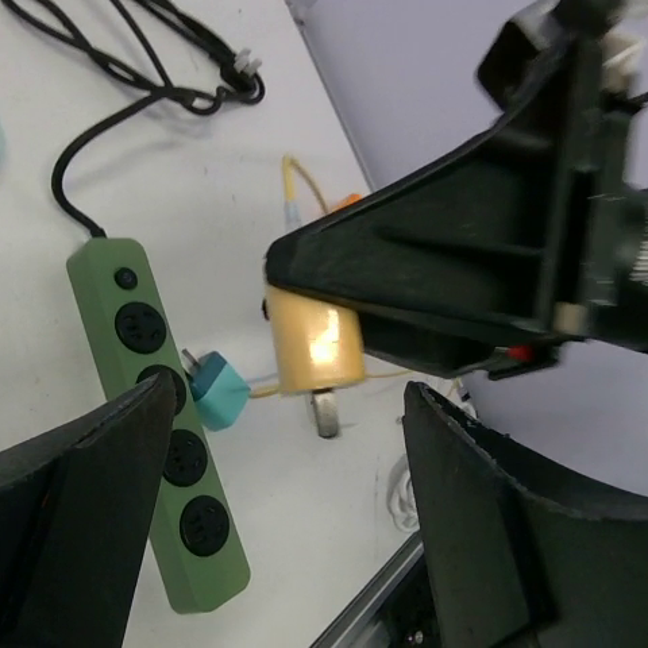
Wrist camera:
The plug @ <219, 390> should sit in the middle of the final image. Trimming is not allowed, only adding canvas: which side, left or right?
Options: left | right
left
Hit the green power strip @ <204, 567> sideways toward the nearest side edge of the frame. Which way is that, right or left?
Options: left | right
left
If arms enter from the left and right edges of the photo and the nearer arm always does the grasp, should the right arm take the plug @ <219, 390>?
Options: yes | no
no
